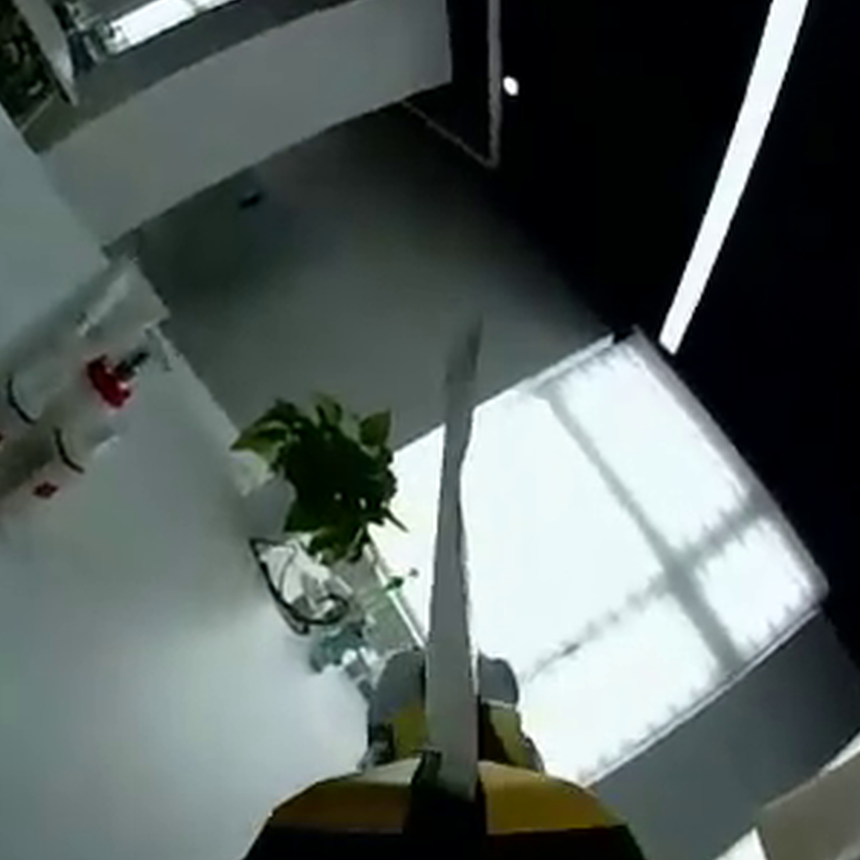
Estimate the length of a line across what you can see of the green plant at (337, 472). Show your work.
Physical size ≈ 30.5 cm
Opposite edges: (297, 406), (369, 525)
Apparent size = √((369 − 297)² + (525 − 406)²) = 139 px
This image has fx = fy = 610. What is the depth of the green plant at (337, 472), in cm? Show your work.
Depth = focal length × physical size ÷ apparent size = 610 × 30.5 ÷ 139 = 133.8 cm
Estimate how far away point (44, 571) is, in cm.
38.6
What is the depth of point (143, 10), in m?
3.755
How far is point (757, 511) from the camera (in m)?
2.770
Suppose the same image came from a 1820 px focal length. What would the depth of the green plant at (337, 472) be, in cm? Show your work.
Depth = focal length × physical size ÷ apparent size = 1820 × 30.5 ÷ 139 = 399.4 cm
